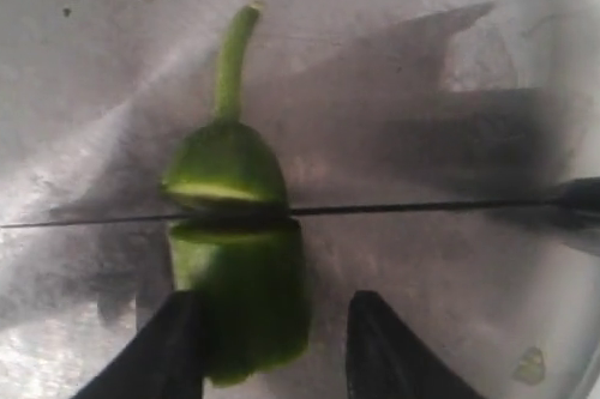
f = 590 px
1. Work out how the tool tip must move in its own frame to touch the vegetable at 244,264. Answer in a sentence.
The arm brings its fingertips to the vegetable at 244,264 by translating the gripper 0.6 centimetres left, 1.6 centimetres up and 0.1 centimetres forward.
